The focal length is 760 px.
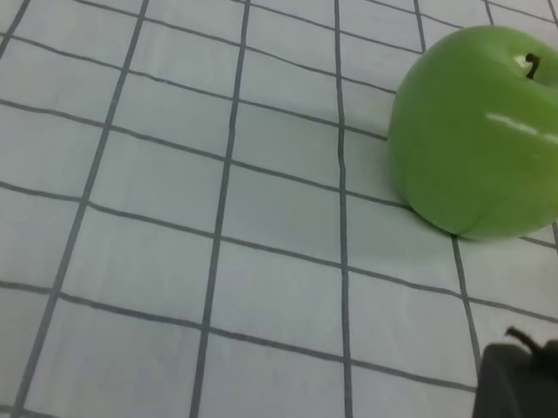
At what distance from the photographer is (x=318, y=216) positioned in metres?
0.286

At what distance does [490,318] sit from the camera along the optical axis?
279 mm

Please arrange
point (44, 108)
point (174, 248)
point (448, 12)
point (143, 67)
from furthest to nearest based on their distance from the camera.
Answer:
point (448, 12) > point (143, 67) > point (44, 108) > point (174, 248)

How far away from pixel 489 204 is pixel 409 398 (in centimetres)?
7.6

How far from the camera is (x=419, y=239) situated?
29.6 centimetres

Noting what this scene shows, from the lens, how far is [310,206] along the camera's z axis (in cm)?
28.9

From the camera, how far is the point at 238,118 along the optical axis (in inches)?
12.20

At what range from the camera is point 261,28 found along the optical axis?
36.1 centimetres

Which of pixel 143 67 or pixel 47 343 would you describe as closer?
pixel 47 343

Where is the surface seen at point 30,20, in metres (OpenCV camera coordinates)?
(-0.103, -0.078, 0.309)

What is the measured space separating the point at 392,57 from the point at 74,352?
0.232 metres

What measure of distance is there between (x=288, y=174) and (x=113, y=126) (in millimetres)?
70

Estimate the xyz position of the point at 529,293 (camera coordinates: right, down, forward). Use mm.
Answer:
(95, 32, 295)

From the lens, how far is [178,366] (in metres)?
0.224

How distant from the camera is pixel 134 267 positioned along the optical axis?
24.3 centimetres

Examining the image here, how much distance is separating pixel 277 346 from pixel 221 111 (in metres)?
0.111

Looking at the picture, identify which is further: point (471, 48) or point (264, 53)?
point (264, 53)

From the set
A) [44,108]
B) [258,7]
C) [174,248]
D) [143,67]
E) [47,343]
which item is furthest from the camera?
[258,7]

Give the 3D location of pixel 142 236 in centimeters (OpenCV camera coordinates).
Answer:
(-4.6, 0.9, 25.2)

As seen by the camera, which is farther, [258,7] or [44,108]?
[258,7]

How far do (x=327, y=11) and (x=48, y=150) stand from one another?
18.4 centimetres

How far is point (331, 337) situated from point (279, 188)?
0.216ft

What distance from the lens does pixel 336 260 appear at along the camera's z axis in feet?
0.899
